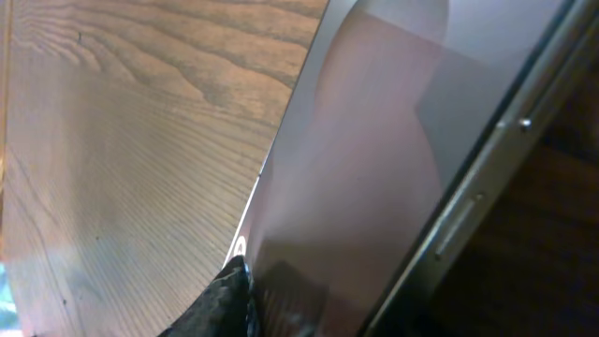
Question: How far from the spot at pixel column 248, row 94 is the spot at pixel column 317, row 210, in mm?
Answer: Roughly 65 millimeters.

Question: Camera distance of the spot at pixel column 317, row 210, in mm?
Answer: Its depth is about 95 millimeters.

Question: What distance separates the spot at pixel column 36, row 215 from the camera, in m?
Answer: The depth is 0.416 meters.

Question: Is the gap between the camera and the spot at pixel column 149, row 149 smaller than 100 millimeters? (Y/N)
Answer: N

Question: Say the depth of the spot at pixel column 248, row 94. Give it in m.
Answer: It's about 0.133 meters away.

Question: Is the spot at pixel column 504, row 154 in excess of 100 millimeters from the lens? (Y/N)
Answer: N

